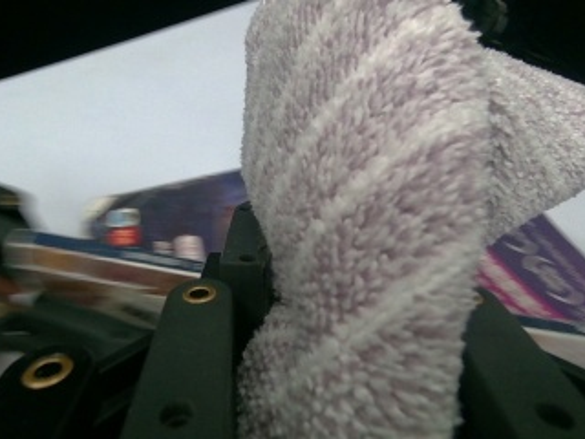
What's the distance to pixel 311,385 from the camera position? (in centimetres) 6 centimetres or so.
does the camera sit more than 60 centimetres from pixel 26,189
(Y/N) N.
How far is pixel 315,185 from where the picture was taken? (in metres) Around 0.07 metres.
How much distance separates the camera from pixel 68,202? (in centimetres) It's roughly 25 centimetres from the lens.
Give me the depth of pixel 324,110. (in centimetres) Approximately 6 centimetres.
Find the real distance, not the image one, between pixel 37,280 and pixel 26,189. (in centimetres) Best guess: 18 centimetres.
